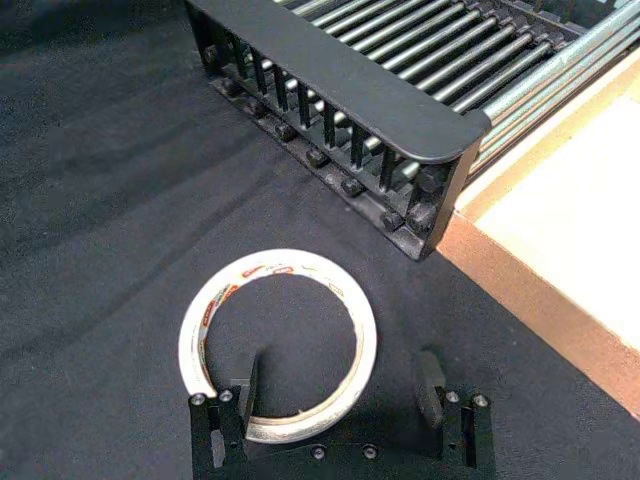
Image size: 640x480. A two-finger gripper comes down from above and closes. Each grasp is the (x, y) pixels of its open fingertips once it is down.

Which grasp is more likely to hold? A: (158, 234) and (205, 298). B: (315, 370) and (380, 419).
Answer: B

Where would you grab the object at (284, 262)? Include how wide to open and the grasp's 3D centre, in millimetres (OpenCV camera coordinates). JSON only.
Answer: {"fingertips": [[305, 338], [410, 420]], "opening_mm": 59, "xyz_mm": [15, 60, 180]}

